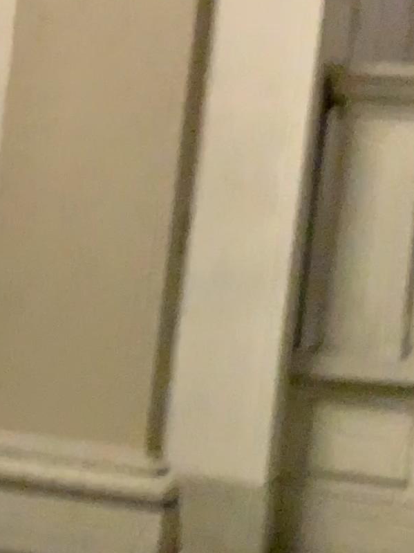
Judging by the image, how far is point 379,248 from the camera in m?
3.54

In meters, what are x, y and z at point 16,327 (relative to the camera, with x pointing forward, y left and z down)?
(3.19, 0.55, 0.15)

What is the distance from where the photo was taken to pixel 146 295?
10.3ft

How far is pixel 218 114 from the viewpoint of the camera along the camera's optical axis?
3294 millimetres

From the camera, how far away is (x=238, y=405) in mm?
3192

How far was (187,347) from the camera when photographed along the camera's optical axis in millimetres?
3225

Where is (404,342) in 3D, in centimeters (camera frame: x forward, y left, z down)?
(347, -62, 21)

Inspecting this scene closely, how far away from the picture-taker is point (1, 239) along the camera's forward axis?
10.6 feet

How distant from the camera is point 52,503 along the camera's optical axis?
305cm

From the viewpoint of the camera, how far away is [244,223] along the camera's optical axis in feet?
10.7

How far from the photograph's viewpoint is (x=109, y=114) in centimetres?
323
